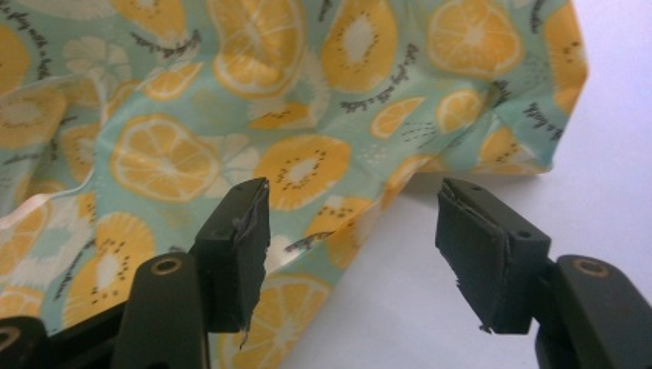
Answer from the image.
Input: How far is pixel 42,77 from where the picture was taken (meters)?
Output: 0.199 meters
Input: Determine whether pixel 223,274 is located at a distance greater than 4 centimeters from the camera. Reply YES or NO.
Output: YES
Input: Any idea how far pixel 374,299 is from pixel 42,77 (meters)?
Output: 0.234 meters
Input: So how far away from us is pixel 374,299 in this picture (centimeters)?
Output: 18.1 centimeters
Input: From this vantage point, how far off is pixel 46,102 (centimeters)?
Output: 20.6 centimeters
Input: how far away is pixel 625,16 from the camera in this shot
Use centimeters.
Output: 27.3 centimeters
